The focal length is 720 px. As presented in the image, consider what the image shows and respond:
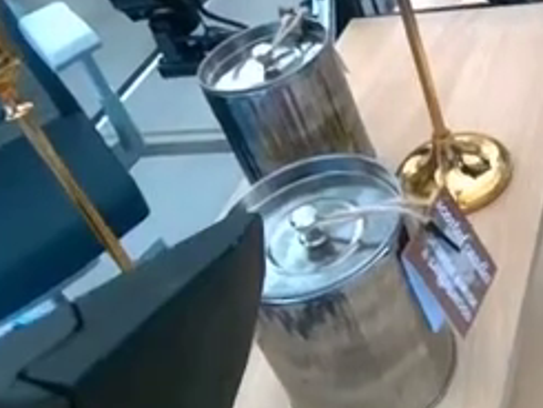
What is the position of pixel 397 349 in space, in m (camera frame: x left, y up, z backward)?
(-0.048, -0.054, -0.273)

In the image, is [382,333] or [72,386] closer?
[72,386]

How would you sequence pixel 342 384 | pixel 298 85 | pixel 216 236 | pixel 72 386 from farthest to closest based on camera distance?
pixel 298 85, pixel 342 384, pixel 216 236, pixel 72 386

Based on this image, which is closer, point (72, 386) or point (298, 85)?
point (72, 386)

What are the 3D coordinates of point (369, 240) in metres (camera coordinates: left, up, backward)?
(-0.035, -0.013, -0.257)

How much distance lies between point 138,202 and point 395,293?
118.2 centimetres

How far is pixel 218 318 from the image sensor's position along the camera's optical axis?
0.307ft

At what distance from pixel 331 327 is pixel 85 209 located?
0.120 m

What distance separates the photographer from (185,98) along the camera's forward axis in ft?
9.214

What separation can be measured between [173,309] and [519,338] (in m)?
0.263

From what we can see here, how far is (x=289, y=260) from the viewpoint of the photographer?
0.890 feet

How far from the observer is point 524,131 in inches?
15.94

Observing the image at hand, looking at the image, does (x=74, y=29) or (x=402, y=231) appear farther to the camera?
(x=74, y=29)

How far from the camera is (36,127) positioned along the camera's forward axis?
0.972 feet

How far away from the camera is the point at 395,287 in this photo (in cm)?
25.9

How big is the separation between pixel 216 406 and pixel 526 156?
1.091ft

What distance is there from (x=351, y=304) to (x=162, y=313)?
180mm

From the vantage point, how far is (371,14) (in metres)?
0.809

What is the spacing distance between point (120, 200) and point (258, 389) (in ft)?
3.549

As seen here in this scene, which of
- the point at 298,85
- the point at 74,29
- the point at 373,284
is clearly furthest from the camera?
the point at 74,29

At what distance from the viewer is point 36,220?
141.4cm

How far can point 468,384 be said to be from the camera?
0.984 feet

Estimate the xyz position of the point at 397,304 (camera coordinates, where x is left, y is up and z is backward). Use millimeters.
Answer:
(-46, -36, -262)
